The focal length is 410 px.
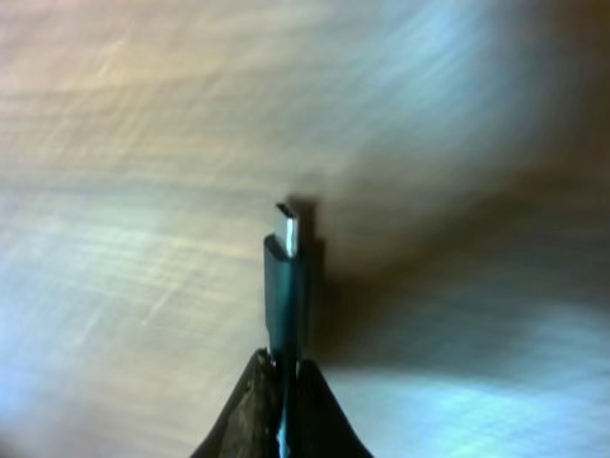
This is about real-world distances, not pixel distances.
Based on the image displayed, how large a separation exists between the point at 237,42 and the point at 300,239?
0.125ft

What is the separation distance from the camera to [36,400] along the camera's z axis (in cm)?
20.4

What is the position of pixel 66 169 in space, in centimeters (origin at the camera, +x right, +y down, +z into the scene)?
(-6.1, -1.5, 10.3)

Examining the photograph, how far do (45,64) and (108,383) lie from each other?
11.9 centimetres

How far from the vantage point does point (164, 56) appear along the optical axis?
0.075 meters

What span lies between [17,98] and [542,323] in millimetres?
124

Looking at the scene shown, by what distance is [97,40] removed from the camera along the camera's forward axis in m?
0.080

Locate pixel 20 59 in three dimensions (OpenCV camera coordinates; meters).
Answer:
(-0.065, -0.039, 0.091)

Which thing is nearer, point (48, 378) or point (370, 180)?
point (370, 180)

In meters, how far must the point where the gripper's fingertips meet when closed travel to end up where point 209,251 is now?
0.035

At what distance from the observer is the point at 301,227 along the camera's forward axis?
0.082 m

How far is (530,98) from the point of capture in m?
0.056

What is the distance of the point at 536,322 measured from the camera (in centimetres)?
7.1

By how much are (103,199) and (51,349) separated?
0.320ft

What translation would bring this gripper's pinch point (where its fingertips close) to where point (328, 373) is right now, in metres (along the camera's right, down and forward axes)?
(0.008, 0.000, 0.005)

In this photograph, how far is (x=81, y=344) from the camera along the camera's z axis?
0.149 m

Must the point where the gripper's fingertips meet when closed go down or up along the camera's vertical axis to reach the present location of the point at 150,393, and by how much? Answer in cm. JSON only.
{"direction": "down", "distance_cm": 2.4}

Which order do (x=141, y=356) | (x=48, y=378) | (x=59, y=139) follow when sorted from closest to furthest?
(x=59, y=139), (x=141, y=356), (x=48, y=378)

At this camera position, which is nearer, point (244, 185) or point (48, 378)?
point (244, 185)

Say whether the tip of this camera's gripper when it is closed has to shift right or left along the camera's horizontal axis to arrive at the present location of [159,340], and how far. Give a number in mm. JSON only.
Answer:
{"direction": "left", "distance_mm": 42}

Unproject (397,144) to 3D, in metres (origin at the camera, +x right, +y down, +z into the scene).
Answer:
(0.015, -0.013, 0.066)

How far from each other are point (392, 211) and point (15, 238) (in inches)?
4.93

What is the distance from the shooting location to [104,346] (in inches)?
5.62

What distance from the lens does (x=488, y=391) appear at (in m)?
0.083

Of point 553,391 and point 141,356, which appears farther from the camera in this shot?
point 141,356

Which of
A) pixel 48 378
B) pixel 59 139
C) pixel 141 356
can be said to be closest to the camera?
pixel 59 139
